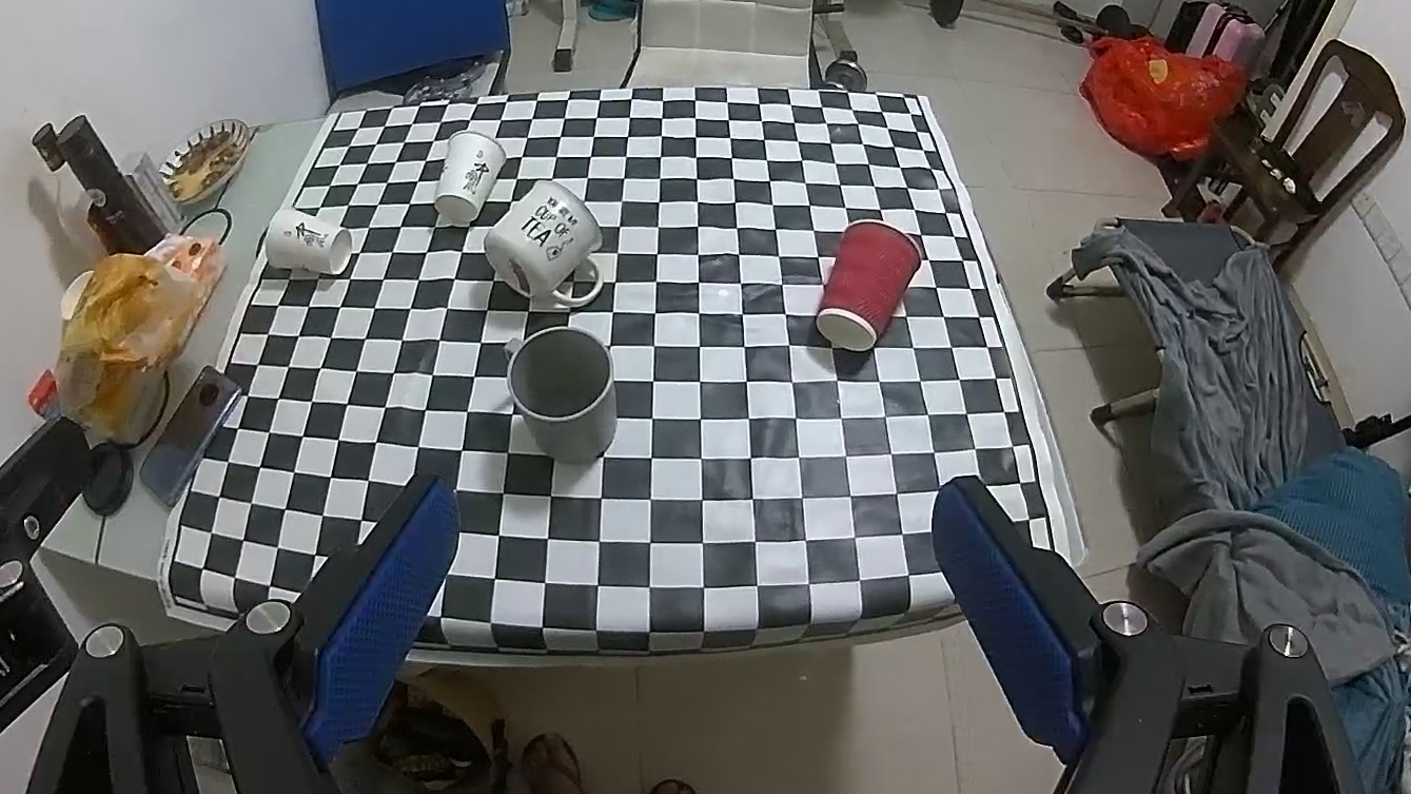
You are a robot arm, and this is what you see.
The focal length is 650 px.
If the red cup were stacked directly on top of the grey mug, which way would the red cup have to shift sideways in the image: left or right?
left

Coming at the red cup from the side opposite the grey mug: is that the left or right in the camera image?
right

